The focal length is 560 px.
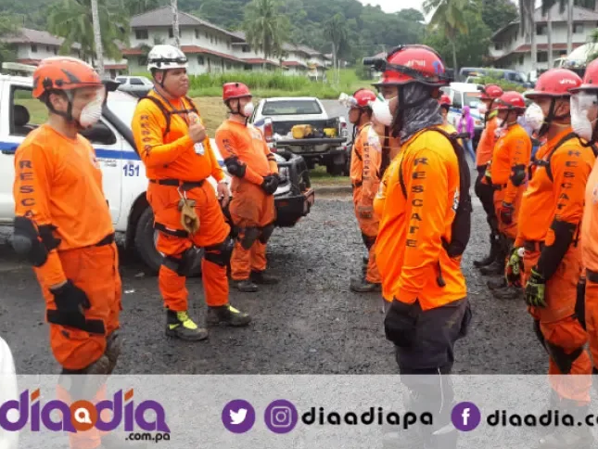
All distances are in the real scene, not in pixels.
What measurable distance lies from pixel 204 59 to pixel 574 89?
67498mm

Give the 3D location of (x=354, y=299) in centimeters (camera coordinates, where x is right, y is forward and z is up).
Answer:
(59, 591, -79)

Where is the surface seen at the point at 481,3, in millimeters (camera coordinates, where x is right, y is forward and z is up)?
(19792, 59527, 23987)

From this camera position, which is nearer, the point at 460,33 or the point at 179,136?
the point at 179,136

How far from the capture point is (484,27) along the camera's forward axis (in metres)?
59.1

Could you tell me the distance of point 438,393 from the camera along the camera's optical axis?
2.89 m

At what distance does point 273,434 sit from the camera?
11.6 feet

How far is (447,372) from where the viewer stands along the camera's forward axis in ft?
9.50

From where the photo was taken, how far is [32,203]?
3004 millimetres

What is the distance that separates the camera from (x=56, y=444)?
3456 mm

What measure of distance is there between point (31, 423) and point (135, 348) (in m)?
1.32

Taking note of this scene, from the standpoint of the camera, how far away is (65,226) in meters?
3.16

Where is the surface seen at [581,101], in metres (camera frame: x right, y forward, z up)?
(1.43, 2.76, 0.62)

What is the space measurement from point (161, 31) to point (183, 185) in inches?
2535

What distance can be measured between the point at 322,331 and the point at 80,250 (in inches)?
98.1

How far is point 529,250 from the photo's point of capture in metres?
3.71

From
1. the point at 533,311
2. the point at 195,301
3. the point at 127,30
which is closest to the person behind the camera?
the point at 533,311

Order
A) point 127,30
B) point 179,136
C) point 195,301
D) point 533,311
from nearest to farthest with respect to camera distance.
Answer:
point 533,311
point 179,136
point 195,301
point 127,30

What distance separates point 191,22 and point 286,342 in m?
62.7

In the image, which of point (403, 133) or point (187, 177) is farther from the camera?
point (187, 177)

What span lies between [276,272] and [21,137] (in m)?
3.24

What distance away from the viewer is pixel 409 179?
2.66 m
